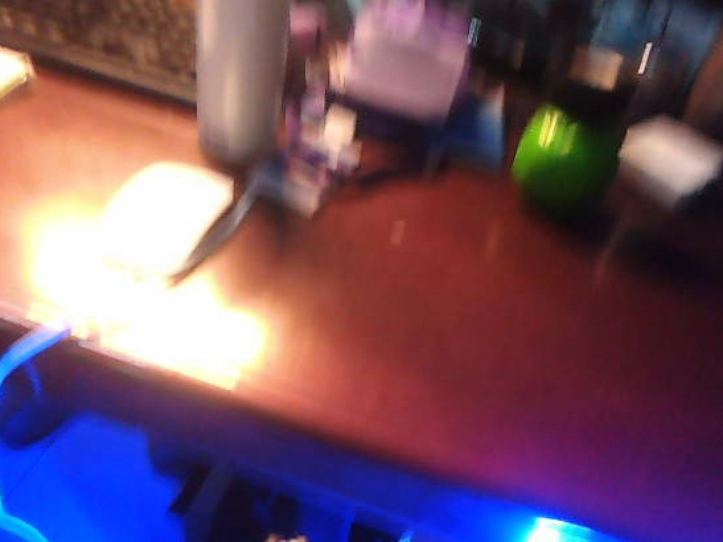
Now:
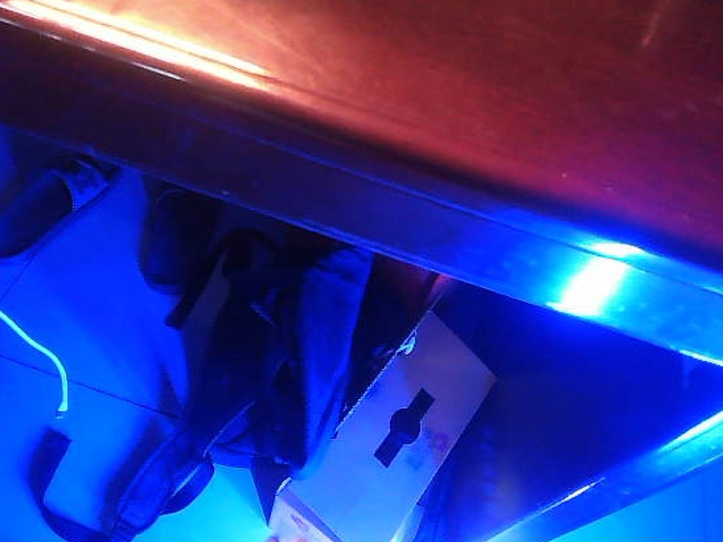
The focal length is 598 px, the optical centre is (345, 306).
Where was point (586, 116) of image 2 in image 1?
[510, 419]
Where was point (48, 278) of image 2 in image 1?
[63, 463]
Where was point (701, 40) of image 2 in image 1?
[604, 345]
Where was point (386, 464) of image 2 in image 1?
out of view
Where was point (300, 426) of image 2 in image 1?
out of view
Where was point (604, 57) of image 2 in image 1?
[526, 365]
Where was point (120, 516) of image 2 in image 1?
out of view
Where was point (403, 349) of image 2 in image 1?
out of view
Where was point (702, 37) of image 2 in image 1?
[605, 342]
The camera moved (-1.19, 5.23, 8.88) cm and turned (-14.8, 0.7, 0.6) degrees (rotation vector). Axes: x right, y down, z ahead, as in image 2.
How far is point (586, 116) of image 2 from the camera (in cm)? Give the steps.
Match in image 1: (510, 419)
Lens distortion: small
With the camera's turn undone = (510, 419) rotated by (14.8, -0.7, -0.6) degrees = (500, 261)
Shift in y = 261 - 116 = 145 px
Pixels from centre = 261 - 306 = -45 px
Depth = (focal length * move down - pixels from centre * move ahead) / shift = (598 * 5.23 - (-45) * 8.88) / 145 = (3127.54 - (-399.6)) / 145 = 3527.14 / 145 = 24.3 cm
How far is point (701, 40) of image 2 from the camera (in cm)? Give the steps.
Match in image 1: (604, 345)
Lens distortion: small
With the camera's turn undone = (604, 345) rotated by (14.8, -0.7, -0.6) degrees = (599, 186)
Shift in y = 186 - 40 = 146 px
Pixels from centre = 186 - 306 = -120 px
Depth = (focal length * move down - pixels from centre * move ahead) / shift = (598 * 5.23 - (-120) * 8.88) / 146 = (3127.54 - (-1065.6)) / 146 = 4193.14 / 146 = 28.7 cm
